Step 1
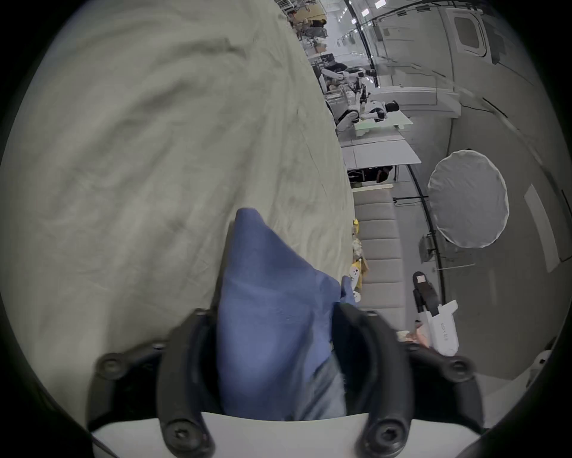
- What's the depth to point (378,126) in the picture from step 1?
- 299 cm
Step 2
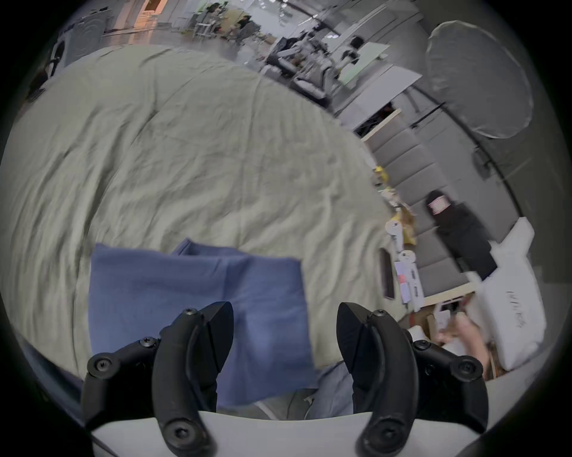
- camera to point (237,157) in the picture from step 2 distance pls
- 29 cm
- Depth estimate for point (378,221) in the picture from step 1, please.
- 116 cm
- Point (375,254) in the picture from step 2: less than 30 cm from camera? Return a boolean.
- False
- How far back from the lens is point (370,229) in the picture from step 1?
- 115 cm
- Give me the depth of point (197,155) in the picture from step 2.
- 24 cm
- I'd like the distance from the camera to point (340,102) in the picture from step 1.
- 305 cm
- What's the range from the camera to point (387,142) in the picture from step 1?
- 286 cm
